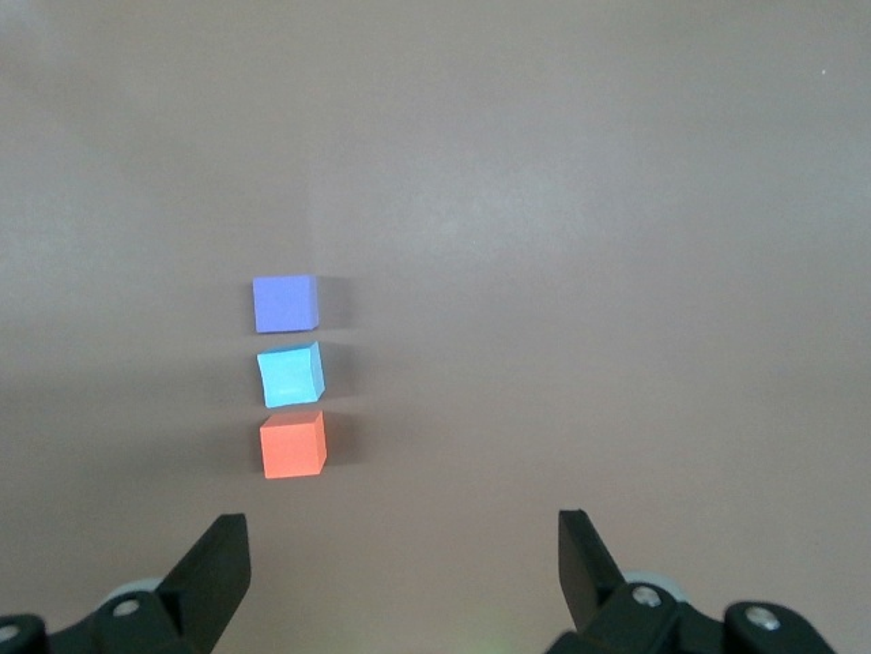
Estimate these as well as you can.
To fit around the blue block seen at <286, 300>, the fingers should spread 6.7 centimetres.
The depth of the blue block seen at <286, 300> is 57.7 centimetres.
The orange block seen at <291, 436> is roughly 6.9 centimetres across.
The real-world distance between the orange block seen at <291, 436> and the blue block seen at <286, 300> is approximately 15.4 centimetres.
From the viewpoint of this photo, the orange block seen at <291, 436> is 59.6 centimetres away.
